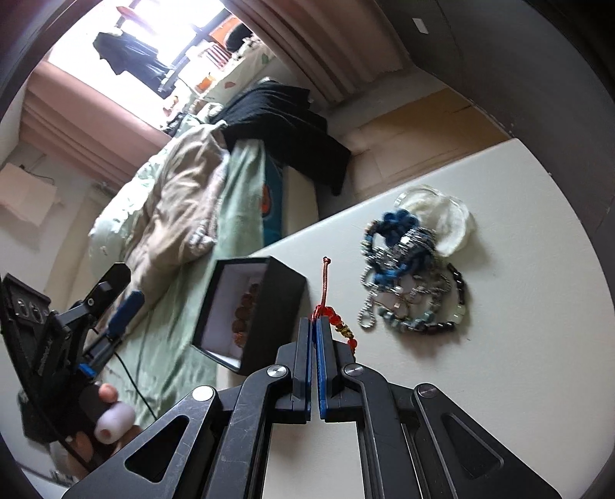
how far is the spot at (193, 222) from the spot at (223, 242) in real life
about 94 mm
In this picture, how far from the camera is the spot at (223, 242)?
about 429 mm
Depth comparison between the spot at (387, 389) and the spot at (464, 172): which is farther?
the spot at (464, 172)
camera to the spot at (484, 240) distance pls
about 156 mm
